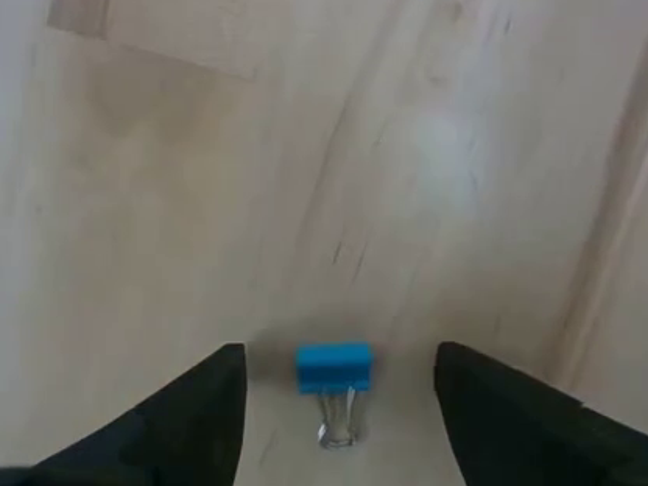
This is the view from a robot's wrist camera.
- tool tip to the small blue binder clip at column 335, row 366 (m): 0.008
